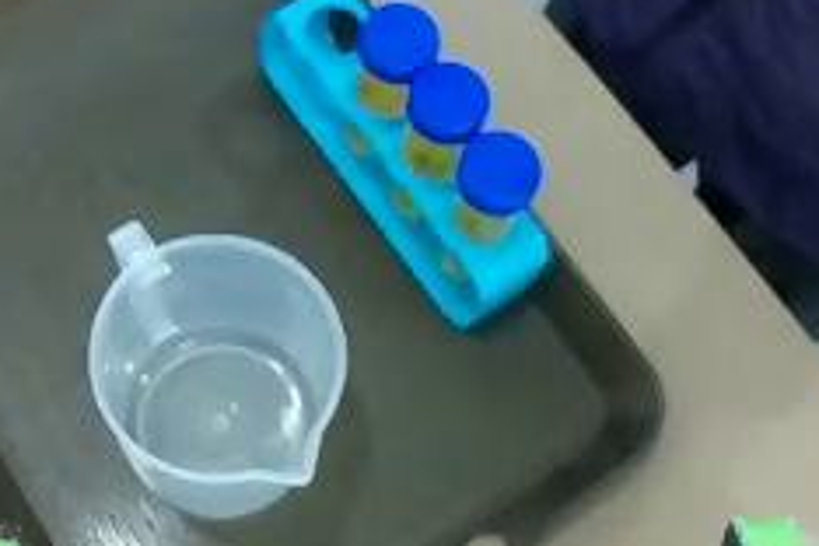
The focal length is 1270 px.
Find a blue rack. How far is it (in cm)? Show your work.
Position in the image: (470, 281)
Edges: (286, 7), (515, 299)
Size in pixels = sqrt((515 - 286)^2 + (299 - 7)^2) = 371 px
True size ≈ 17.3 cm
Depth = focal length * true size / size in pixels = 1270 * 17.3 / 371 = 59.2 cm
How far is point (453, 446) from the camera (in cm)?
57.7
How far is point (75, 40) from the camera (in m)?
0.64
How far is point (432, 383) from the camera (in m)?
0.59
